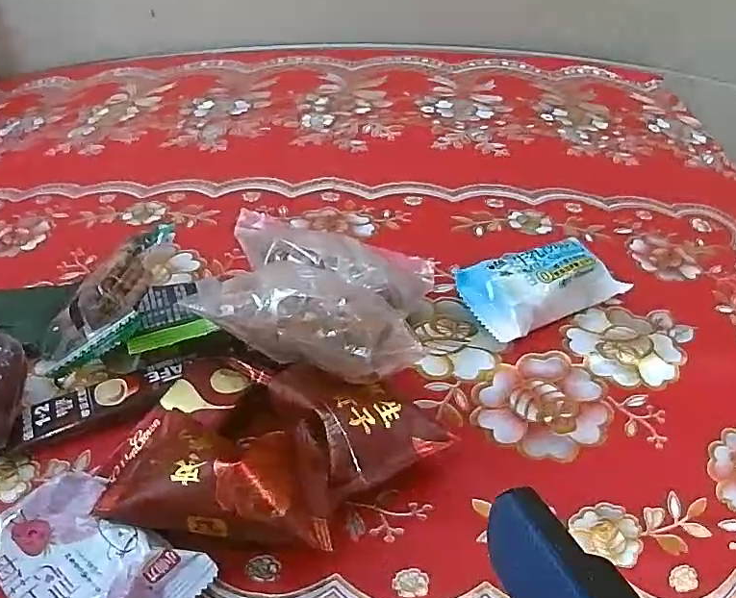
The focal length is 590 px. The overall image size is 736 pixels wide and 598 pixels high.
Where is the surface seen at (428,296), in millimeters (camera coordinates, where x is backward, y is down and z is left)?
(-292, -1, -30)

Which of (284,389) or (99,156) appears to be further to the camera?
(99,156)

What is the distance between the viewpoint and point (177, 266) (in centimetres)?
30.9

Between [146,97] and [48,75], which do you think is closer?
[146,97]

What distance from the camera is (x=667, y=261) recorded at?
1.052ft

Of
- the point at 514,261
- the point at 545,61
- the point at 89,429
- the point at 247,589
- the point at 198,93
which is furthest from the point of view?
the point at 545,61

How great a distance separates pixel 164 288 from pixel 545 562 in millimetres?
193

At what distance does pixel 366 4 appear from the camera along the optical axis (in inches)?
23.83

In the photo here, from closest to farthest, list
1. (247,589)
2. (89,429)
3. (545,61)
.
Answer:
(247,589) < (89,429) < (545,61)

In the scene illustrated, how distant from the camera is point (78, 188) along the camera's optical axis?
0.378m

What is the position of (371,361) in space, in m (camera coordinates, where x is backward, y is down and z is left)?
(-0.200, 0.021, -0.001)

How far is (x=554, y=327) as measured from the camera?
10.86 inches

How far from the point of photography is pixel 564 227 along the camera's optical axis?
13.54 inches

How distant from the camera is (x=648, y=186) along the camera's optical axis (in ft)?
1.267

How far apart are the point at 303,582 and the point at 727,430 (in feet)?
0.637

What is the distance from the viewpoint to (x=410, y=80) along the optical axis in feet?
1.745

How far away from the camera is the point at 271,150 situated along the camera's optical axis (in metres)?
0.415

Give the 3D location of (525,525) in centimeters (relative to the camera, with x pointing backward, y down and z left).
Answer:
(-9.9, 4.0, -3.0)

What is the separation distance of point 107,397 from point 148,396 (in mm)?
18

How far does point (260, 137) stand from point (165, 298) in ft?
0.777

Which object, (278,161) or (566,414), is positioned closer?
(566,414)

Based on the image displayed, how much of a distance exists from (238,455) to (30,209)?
11.27 inches

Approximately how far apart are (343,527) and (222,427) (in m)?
0.058
